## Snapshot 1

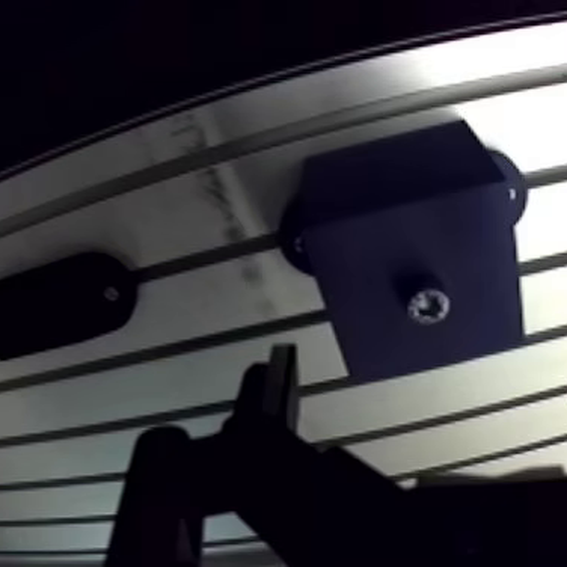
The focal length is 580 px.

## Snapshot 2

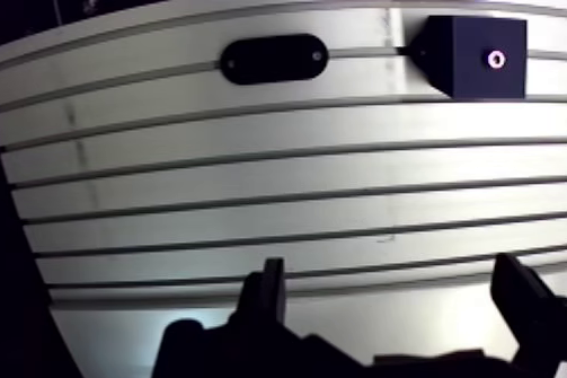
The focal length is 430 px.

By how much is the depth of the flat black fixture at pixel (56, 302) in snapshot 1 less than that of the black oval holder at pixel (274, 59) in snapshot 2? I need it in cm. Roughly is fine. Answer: 11 centimeters.
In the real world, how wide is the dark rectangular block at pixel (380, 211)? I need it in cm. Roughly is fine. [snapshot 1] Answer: 8 centimeters.
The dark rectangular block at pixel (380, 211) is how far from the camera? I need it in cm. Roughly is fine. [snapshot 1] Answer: 20 centimeters.
